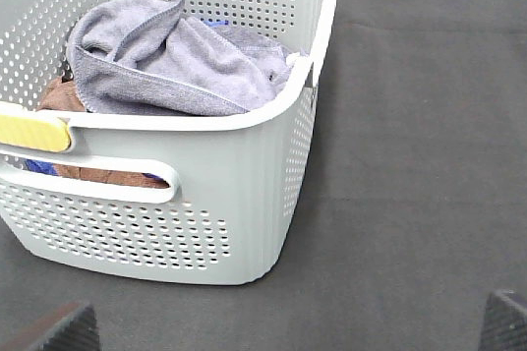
The yellow strip at [19, 130] reaches the towel at [172, 63] after moving, by the camera's directions, 2.0 cm to the right, 10.9 cm up and 25.6 cm forward.
Moving the grey basket at [221, 215] over to the yellow strip at [19, 130] requires a horizontal shift in the frame to the left.
Vertical direction of the towel at [172, 63] from the grey basket at [221, 215] in the frame: up
the depth move for the towel at [172, 63] to reach the grey basket at [221, 215], relative to the camera, is closer
